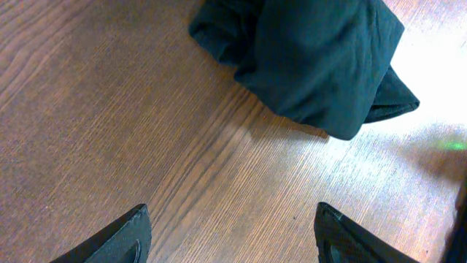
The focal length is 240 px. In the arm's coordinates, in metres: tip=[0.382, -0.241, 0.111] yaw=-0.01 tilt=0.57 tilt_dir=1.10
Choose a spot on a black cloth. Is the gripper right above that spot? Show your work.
Black cloth: at (310, 47)
Going straight down, the gripper lands at: (195, 175)
Gap right in the image ≈ 0.080 m
Gap up in the image ≈ 0.103 m
Image right, in the arm's axes = (cos(yaw), sin(yaw)) = (cos(-0.01), sin(-0.01)) = (1.000, -0.010)
Image up, in the arm's axes = (-sin(yaw), cos(yaw)) = (0.010, 1.000)
Move = gap right · image right + gap up · image up = 0.080 · (1.000, -0.010) + 0.103 · (0.010, 1.000) = (0.081, 0.102) m
New position = tip + move = (0.382, -0.241) + (0.081, 0.102) = (0.463, -0.139) m
Distance to move = √(0.081² + 0.102²) = 0.130 m
Lined up (within 0.02 m)? 0.130 ≥ 0.02, so no
